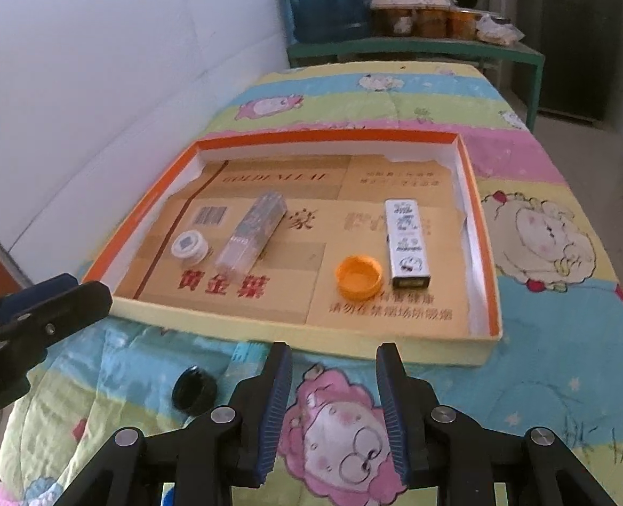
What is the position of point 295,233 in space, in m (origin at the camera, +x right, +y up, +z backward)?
(-0.012, 0.015, -0.258)

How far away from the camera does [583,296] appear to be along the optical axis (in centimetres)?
17.5

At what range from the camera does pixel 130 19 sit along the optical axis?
30.9 centimetres

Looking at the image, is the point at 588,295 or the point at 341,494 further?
the point at 588,295

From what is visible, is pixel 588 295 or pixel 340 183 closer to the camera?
pixel 588 295

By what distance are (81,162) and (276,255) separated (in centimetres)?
25.7

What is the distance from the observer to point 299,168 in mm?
331

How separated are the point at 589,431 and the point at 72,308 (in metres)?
0.275

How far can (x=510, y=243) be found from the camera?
0.727 ft

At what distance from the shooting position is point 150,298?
241 millimetres

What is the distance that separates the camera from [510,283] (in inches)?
7.75

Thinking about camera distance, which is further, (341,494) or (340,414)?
(340,414)

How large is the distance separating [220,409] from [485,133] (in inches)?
16.10

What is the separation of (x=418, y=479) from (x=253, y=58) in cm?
82.2

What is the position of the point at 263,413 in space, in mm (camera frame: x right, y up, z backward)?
(-13, -43, -80)

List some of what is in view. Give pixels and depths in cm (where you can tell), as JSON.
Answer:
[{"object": "orange cap", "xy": [360, 278], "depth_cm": 21.7}, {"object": "clear plastic tube", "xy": [253, 232]}, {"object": "shallow cardboard tray", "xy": [484, 243], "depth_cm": 18.9}, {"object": "white round cap", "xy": [189, 247], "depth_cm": 25.2}, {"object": "white rectangular tin", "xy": [408, 235], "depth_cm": 22.3}, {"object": "black cap", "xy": [194, 390], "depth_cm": 17.3}]

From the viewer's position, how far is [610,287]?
0.567 ft

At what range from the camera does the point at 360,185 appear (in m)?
0.291
